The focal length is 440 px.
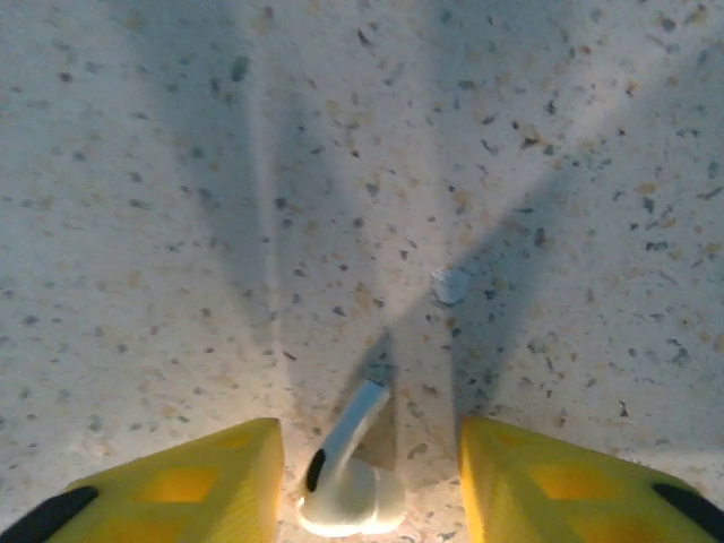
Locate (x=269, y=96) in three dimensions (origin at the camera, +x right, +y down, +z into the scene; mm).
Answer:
(-20, -38, 93)

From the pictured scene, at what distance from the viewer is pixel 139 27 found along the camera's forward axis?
0.096 metres

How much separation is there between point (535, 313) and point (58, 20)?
0.401 ft

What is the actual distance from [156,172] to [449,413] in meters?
0.083

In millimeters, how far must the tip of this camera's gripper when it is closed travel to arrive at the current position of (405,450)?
9

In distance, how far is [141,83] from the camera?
9.7 centimetres

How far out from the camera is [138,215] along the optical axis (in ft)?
0.327

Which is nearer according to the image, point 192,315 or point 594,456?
point 594,456

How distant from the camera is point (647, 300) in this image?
0.087 meters

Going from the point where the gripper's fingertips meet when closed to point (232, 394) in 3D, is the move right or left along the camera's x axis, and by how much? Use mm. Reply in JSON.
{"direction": "left", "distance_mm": 31}

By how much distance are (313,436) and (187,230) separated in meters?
0.054

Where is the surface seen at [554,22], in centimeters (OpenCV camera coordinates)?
(3.7, -4.9, 8.5)

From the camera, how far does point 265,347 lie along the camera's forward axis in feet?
0.323

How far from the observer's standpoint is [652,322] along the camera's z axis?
87 millimetres

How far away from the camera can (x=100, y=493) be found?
0.204ft

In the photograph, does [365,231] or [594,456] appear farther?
[365,231]

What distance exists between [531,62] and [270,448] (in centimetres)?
8.9

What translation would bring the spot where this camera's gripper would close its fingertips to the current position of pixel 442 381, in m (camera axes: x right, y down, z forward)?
(0.015, -0.012, 0.001)

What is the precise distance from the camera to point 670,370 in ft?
0.288

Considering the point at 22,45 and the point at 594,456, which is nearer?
the point at 594,456

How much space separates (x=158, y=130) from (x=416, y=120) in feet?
0.185

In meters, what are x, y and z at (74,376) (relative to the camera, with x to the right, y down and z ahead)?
(-0.070, 0.024, 0.106)

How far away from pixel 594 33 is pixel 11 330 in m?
0.145

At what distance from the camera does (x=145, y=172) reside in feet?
0.323
